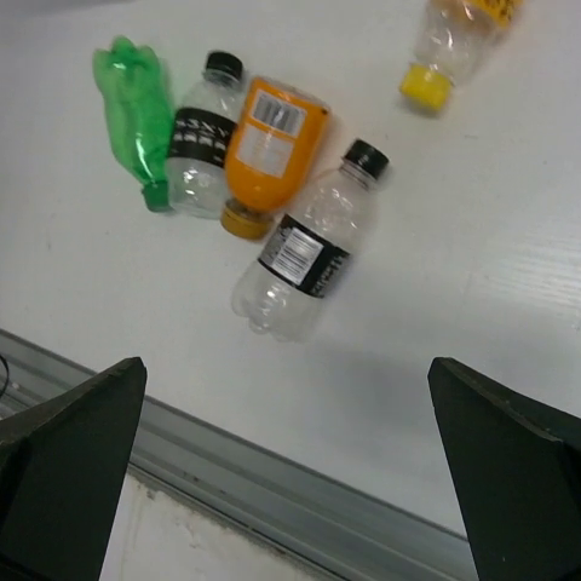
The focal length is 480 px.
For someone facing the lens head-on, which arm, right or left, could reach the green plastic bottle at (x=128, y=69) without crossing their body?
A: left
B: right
B: right

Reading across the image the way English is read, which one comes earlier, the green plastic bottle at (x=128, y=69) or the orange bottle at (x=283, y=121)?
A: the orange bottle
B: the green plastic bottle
B: the green plastic bottle

